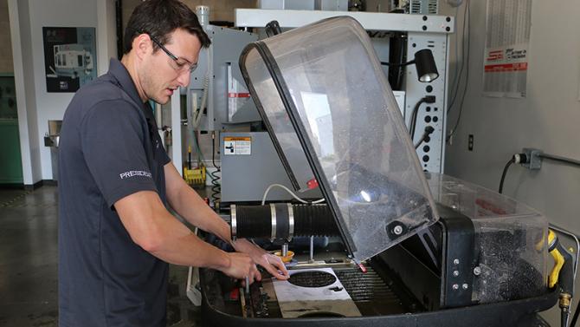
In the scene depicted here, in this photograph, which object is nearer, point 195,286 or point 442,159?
point 195,286

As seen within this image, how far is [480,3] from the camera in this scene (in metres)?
2.56

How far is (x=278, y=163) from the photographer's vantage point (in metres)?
2.28

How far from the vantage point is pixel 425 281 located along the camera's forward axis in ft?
3.06

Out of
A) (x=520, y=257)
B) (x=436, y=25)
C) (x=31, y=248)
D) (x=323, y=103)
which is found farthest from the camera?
(x=31, y=248)

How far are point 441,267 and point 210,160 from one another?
4934 millimetres

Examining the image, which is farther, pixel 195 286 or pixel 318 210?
pixel 195 286

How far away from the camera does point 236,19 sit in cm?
204

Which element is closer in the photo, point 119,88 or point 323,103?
point 323,103

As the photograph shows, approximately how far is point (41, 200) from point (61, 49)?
1.74 m

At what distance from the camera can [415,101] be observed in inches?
88.7

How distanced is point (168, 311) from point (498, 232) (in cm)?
199

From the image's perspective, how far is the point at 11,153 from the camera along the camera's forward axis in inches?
204

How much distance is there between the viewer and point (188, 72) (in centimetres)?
106

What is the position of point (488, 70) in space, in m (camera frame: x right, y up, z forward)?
(1.11, 0.52, 2.51)

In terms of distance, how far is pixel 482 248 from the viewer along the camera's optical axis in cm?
86

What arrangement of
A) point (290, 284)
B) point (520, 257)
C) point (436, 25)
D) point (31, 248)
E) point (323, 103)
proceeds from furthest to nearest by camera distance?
1. point (31, 248)
2. point (436, 25)
3. point (290, 284)
4. point (520, 257)
5. point (323, 103)

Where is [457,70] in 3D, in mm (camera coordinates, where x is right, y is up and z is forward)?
(1064, 588, 2852)

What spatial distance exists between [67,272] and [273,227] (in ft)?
1.57

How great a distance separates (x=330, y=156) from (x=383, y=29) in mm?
1535

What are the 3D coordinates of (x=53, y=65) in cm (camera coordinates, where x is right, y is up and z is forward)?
(-273, 113, 518)

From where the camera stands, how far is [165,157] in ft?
4.05

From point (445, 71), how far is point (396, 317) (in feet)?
5.54
